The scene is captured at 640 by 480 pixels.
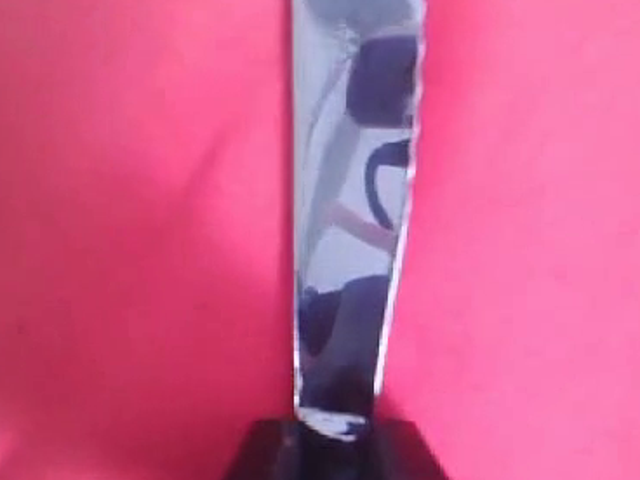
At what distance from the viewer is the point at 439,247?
0.113 meters

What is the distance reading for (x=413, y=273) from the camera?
113 mm

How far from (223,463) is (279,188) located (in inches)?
1.60

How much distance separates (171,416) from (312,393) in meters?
0.021

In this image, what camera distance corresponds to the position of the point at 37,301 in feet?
0.386

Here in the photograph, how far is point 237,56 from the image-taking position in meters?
0.108

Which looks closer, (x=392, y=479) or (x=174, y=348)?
(x=392, y=479)

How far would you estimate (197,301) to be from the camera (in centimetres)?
11.6

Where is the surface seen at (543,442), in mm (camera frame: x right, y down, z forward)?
(31, 28, 118)

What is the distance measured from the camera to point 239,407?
119 millimetres

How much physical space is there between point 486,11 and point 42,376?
0.077 metres

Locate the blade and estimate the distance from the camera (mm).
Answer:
(350, 126), 107 mm

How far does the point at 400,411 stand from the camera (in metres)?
0.118

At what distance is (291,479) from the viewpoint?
9.9cm

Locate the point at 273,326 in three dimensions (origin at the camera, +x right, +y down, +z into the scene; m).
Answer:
(-0.006, 0.012, 0.115)
